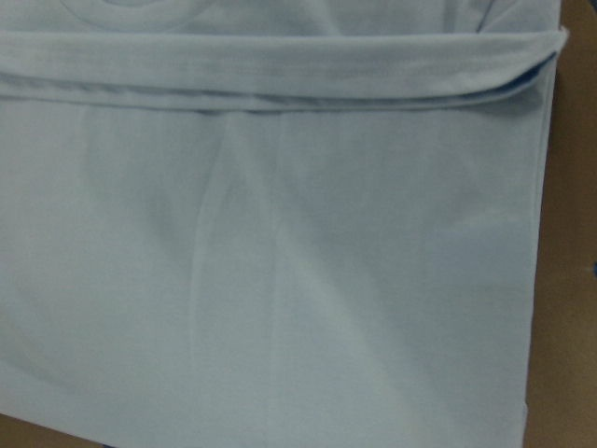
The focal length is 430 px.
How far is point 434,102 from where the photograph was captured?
238mm

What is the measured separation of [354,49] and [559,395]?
0.22 meters

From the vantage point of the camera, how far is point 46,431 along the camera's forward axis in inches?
12.53

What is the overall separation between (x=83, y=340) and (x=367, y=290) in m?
0.20

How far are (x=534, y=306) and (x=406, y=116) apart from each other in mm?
125

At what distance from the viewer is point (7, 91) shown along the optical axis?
309 millimetres

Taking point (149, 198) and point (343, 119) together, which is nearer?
point (343, 119)

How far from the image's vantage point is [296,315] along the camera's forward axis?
265 millimetres

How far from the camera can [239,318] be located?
27.5cm

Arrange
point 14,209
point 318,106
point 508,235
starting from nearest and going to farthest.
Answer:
point 508,235
point 318,106
point 14,209

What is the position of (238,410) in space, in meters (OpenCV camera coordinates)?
(-0.040, 0.121, 0.278)

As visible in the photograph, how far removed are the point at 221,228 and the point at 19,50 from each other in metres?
0.20

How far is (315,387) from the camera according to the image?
26.4 cm

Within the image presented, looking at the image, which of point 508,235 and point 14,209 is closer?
point 508,235

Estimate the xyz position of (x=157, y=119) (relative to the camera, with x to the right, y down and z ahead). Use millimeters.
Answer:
(-92, -67, 280)

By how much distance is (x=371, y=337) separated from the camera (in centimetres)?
25.4

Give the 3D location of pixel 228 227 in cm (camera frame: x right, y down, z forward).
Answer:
(-4.5, 0.3, 27.2)

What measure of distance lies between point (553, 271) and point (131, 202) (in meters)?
0.26

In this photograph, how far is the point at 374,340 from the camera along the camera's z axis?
0.831 feet

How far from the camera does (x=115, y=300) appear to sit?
11.68 inches

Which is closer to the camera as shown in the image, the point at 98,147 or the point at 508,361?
the point at 508,361

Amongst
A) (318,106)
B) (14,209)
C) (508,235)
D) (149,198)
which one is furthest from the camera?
(14,209)

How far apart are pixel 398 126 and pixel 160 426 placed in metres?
0.25
